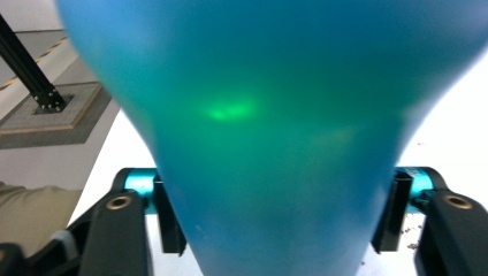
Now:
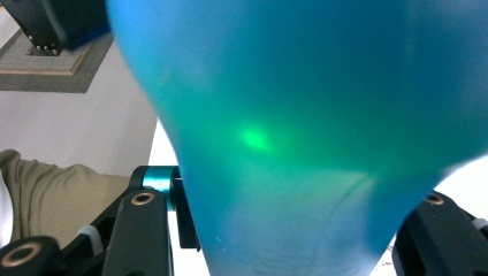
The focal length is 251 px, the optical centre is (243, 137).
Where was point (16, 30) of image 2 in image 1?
[26, 95]
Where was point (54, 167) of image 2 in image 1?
[20, 187]
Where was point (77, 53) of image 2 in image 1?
[79, 108]
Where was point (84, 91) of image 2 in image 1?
[83, 141]
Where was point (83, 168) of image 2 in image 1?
[53, 187]
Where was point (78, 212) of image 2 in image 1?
[36, 228]
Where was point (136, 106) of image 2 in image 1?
hidden
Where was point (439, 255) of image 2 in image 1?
on the gripper
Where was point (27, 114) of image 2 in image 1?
[24, 168]
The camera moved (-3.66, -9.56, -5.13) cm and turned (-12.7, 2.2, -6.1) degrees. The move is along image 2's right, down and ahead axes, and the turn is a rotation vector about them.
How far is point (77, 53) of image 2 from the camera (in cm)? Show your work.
Same point in image 1: (79, 108)
Lens distortion: small
Corrected for the turn = (79, 108) rotated by (12.7, -2.2, 6.1) degrees = (62, 28)
Parallax in y = 28 - 53 = -25 px
Pixels from centre = 28 - 137 = -109 px
Depth = (focal length * move down - pixels from centre * move ahead) / parallax = (251 * (-9.56) - (-109) * (-5.13)) / (-25) = (-2399.56 - 559.17) / (-25) = -2958.73 / (-25) = 118.3 cm
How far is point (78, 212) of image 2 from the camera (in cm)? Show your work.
Same point in image 1: (36, 228)
Lens distortion: small
Corrected for the turn = (36, 228) rotated by (12.7, -2.2, 6.1) degrees = (24, 149)
Parallax in y = 149 - 212 = -63 px
Pixels from centre = 149 - 137 = 12 px
Depth = (focal length * move down - pixels from centre * move ahead) / parallax = (251 * (-9.56) - 12 * (-5.13)) / (-63) = (-2399.56 - (-61.56)) / (-63) = -2338 / (-63) = 37.1 cm
